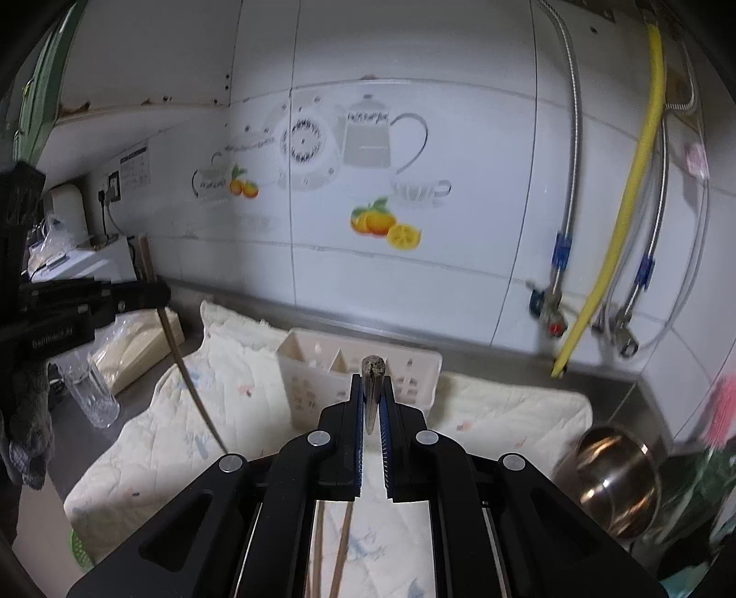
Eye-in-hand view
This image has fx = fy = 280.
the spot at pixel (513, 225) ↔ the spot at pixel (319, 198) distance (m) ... 0.270
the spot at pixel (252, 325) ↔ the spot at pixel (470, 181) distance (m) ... 0.416
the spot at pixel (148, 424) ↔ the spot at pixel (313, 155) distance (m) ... 0.505
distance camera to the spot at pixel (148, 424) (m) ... 0.346
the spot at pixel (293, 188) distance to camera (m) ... 0.384
